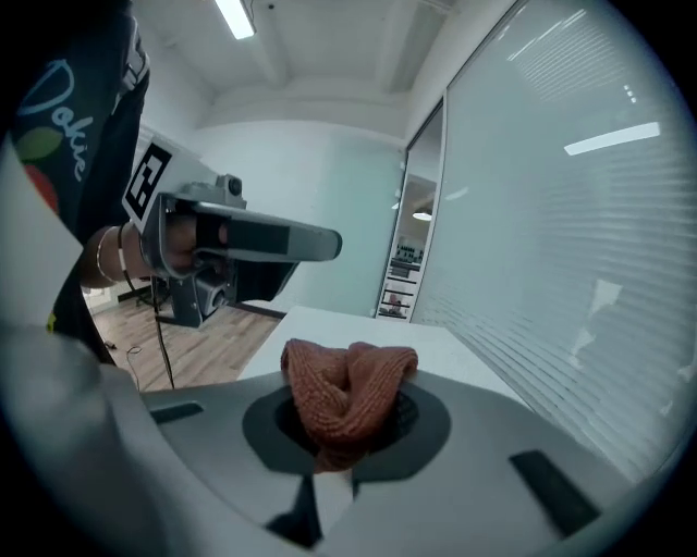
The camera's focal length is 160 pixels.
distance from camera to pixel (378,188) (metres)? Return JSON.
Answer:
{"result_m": 1.64}
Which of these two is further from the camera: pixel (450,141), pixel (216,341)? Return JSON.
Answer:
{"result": "pixel (216,341)"}
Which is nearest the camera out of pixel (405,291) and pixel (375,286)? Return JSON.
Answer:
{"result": "pixel (375,286)"}
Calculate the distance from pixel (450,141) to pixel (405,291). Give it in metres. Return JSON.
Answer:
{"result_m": 1.88}
